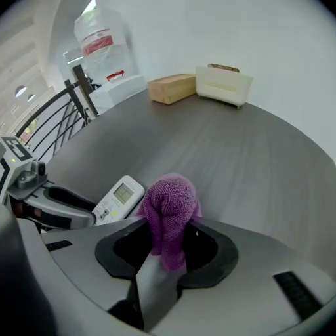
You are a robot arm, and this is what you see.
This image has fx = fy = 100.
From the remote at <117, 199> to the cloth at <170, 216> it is 4 inches.
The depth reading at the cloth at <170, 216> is 3 inches.
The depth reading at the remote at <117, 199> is 6 inches.
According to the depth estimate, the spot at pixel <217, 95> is 12 inches from the camera.
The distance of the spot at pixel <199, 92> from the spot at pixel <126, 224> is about 19 inches.
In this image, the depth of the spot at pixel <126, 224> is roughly 3 inches.
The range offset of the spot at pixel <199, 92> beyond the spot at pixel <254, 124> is 4 inches.
